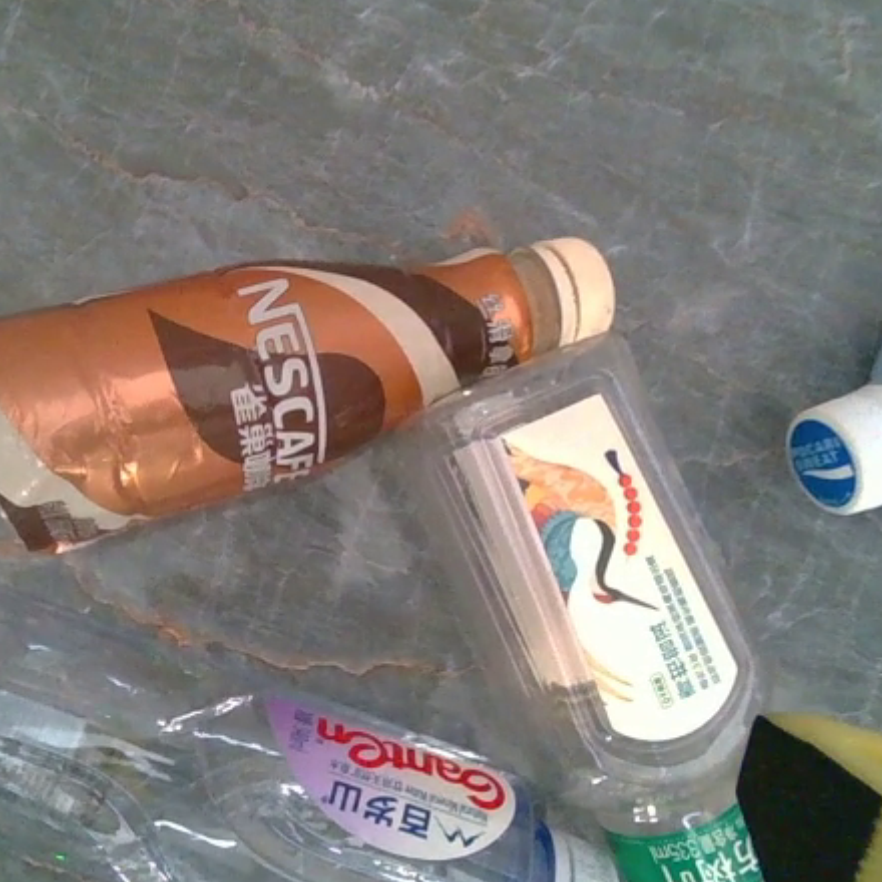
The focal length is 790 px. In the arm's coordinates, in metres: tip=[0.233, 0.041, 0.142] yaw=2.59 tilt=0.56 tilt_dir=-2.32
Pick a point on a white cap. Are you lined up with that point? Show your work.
White cap: pixel (864, 452)
Going straight down, the gripper lands at: (300, 629)
Gap right in the image ~ 0.140 m
Gap up in the image ~ 0.045 m
Image right, in the arm's axes = (cos(yaw), sin(yaw)) = (cos(2.59), sin(2.59)) = (-0.852, 0.524)
Image up, in the arm's axes = (-sin(yaw), cos(yaw)) = (-0.524, -0.852)
Move = gap right * image right + gap up * image up = 0.140 * (-0.852, 0.524) + 0.045 * (-0.524, -0.852) = (-0.143, 0.035) m
New position = tip + move = (0.233, 0.041) + (-0.143, 0.035) = (0.090, 0.076) m
Length of the move = sqrt((-0.143)**2 + 0.035**2) = 0.147 m
Lined up (within 0.02 m)? 0.147 >= 0.02, so no
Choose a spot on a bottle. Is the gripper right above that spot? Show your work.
Bottle: pixel (183, 393)
Going straight down, the gripper lands at: (300, 629)
Gap right in the image ~ -0.027 m
Gap up in the image ~ 0.057 m
Image right, in the arm's axes = (cos(yaw), sin(yaw)) = (cos(2.59), sin(2.59)) = (-0.852, 0.524)
Image up, in the arm's axes = (-sin(yaw), cos(yaw)) = (-0.524, -0.852)
Move = gap right * image right + gap up * image up = -0.027 * (-0.852, 0.524) + 0.057 * (-0.524, -0.852) = (-0.007, -0.063) m
New position = tip + move = (0.233, 0.041) + (-0.007, -0.063) = (0.226, -0.022) m
Length of the move = sqrt((-0.007)**2 + (-0.063)**2) = 0.063 m
Lined up (within 0.02 m)? 0.063 >= 0.02, so no
